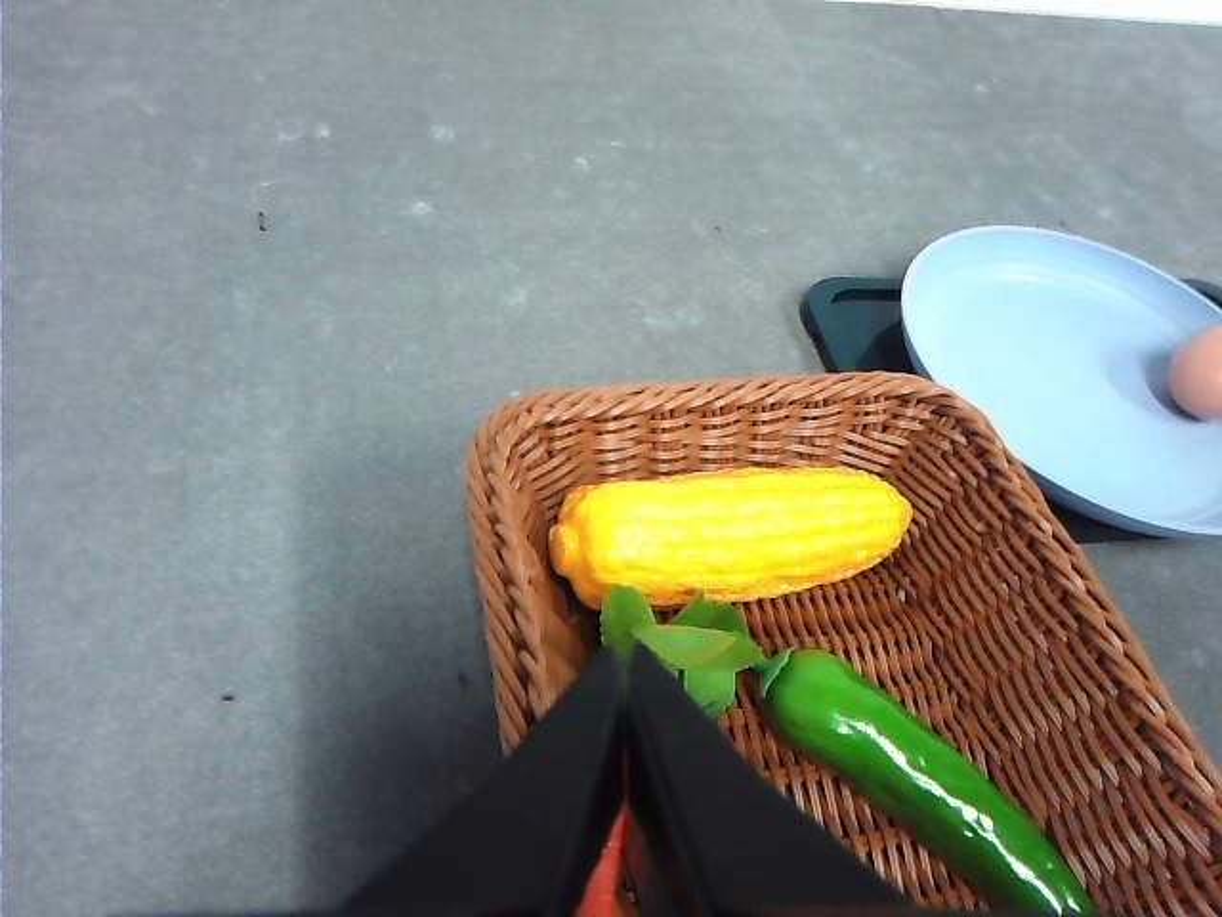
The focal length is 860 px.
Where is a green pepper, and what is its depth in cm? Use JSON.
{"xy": [833, 715], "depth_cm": 26.6}
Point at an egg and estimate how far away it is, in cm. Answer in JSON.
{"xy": [1194, 377], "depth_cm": 44.0}
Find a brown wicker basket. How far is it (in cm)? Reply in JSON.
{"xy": [986, 621], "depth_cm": 31.0}
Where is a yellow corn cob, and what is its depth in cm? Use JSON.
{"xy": [739, 533], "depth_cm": 28.6}
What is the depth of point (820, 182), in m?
0.54
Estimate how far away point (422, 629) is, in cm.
31.0
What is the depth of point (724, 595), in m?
0.29
